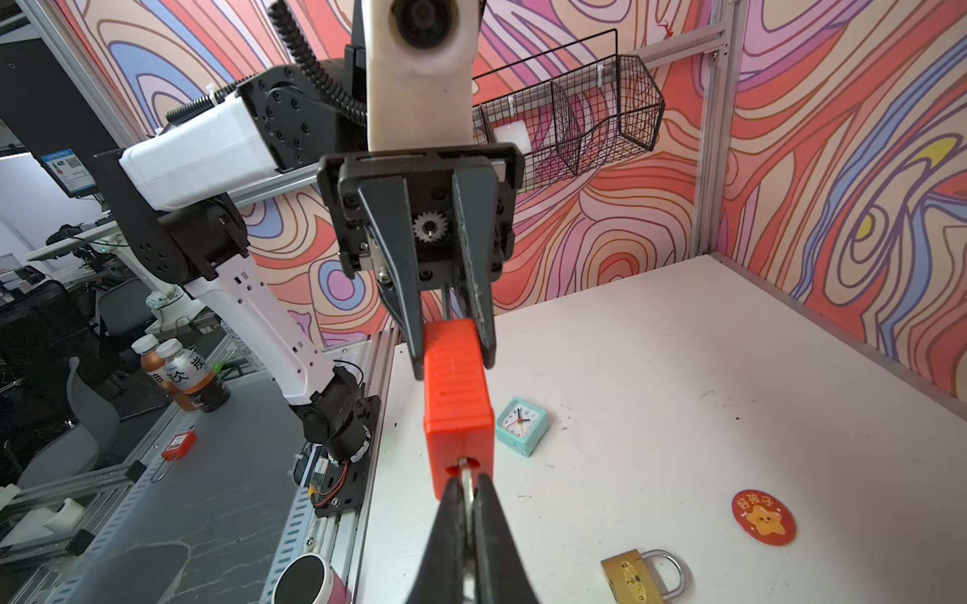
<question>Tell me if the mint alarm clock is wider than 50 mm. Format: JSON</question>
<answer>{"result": true}</answer>
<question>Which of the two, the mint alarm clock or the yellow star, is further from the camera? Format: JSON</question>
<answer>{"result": "mint alarm clock"}</answer>
